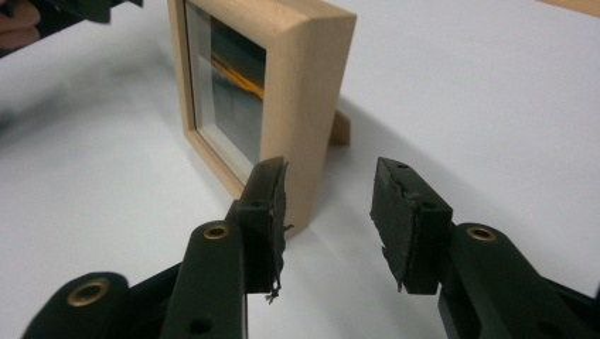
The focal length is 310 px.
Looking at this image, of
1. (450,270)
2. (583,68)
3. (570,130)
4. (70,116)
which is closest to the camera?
(450,270)

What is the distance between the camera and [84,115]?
0.30m

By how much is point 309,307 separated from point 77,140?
0.847 feet

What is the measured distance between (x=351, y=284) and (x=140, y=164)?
0.612 ft

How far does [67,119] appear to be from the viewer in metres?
0.30

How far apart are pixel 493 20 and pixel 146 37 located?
14.60 inches

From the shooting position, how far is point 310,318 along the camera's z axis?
15.7cm

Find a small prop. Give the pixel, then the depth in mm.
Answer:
(341, 129), 215 mm

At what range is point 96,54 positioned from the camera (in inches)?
14.50

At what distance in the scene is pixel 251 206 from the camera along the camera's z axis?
0.07m

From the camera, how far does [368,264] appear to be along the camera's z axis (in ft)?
0.55

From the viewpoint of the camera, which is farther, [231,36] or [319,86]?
[231,36]

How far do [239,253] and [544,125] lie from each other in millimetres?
221

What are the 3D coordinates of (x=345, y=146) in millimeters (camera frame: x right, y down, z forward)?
(33, -16, 217)

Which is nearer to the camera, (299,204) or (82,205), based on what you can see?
(299,204)

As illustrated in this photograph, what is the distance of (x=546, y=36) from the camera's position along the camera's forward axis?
0.24m

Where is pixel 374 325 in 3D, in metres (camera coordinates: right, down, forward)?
(0.037, 0.077, 0.150)

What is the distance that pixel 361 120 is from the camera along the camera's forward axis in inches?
8.99

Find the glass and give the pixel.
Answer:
(237,75)
